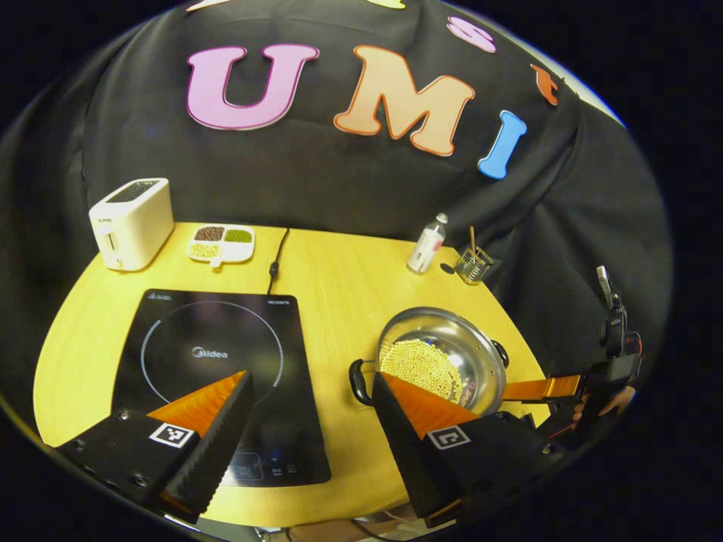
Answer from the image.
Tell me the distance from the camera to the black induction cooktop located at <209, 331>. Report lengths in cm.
about 27.4 cm
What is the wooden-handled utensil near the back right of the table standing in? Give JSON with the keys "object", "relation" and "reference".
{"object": "wooden-handled utensil", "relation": "in", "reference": "metal mesh holder"}
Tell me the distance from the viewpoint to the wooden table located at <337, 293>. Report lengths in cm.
about 49.2 cm
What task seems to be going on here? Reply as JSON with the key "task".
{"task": "a cooking or kitchen manipulation task"}
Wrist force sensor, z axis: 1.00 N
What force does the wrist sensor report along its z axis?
1.00 N
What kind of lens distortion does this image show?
Strong fisheye distortion with dark corners
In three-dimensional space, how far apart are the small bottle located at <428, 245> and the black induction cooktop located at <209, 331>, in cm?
about 51.4 cm
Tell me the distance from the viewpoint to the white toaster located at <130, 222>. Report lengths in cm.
about 26.6 cm
